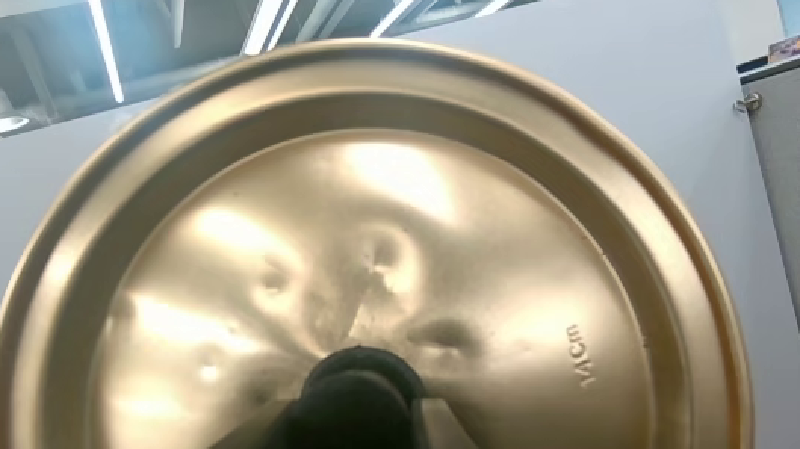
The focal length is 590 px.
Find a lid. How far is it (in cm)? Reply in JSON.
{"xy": [412, 200], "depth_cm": 15.2}
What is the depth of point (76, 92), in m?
3.982
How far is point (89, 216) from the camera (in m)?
0.146
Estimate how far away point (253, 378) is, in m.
0.146
